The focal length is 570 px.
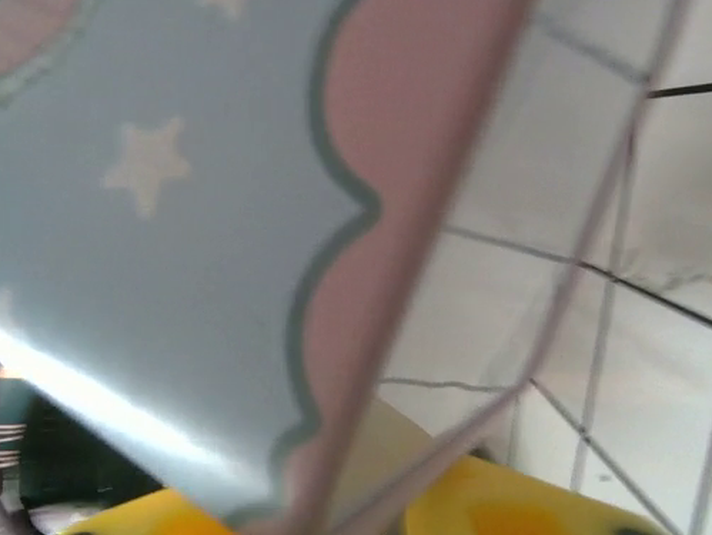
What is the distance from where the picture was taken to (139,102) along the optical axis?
0.071 metres

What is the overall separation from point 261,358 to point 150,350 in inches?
0.56

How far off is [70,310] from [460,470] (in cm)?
5.6

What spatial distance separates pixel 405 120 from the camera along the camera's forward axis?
2.43 inches

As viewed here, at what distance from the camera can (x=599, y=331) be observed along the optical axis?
0.336 m

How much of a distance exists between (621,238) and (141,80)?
0.304 m

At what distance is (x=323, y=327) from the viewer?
61 mm

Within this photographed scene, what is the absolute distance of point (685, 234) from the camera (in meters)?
0.265

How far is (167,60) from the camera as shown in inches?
2.80

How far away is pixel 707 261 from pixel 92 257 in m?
0.261

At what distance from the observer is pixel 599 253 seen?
340 millimetres

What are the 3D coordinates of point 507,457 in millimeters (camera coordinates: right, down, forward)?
(125, 157, 470)

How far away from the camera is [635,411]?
0.973 feet

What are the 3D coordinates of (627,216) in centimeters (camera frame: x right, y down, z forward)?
(15.0, -2.9, 31.5)

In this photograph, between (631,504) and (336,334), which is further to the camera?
(631,504)

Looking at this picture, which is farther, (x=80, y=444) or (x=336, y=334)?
(x=80, y=444)

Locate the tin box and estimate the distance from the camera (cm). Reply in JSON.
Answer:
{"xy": [143, 173], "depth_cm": 6.9}
